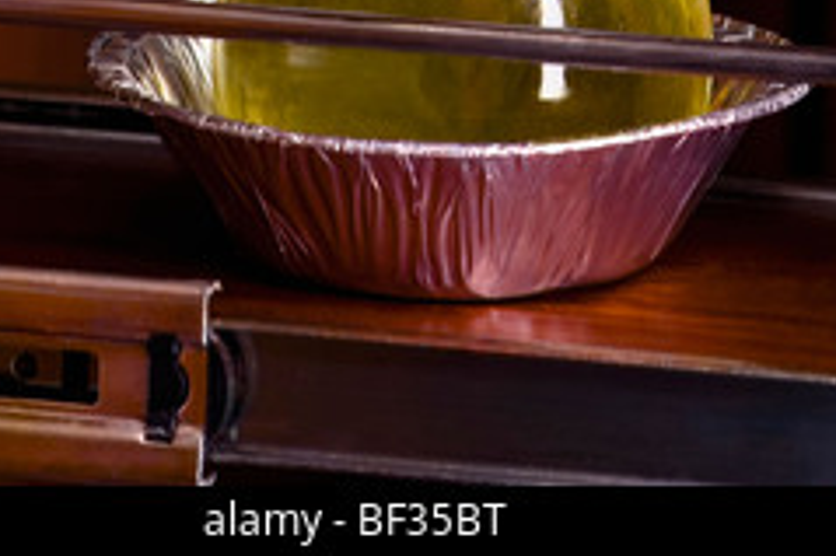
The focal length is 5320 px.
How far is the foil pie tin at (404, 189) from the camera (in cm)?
111.8
